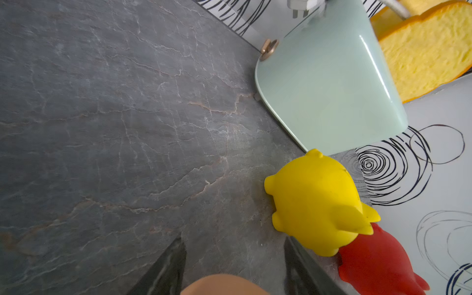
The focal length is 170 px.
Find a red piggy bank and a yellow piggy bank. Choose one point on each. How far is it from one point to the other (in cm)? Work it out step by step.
Red piggy bank: at (376, 268), depth: about 27.1 cm
Yellow piggy bank: at (322, 213), depth: about 18.2 cm
Offset across the image: about 18.1 cm
Depth offset = 27.1 - 18.2 = 8.9 cm
Total distance = sqrt(offset across the image^2 + depth offset^2) = sqrt(18.1^2 + 8.9^2) = 20.2 cm
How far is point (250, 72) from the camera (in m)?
0.311
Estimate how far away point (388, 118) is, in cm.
23.9
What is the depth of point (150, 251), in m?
0.135
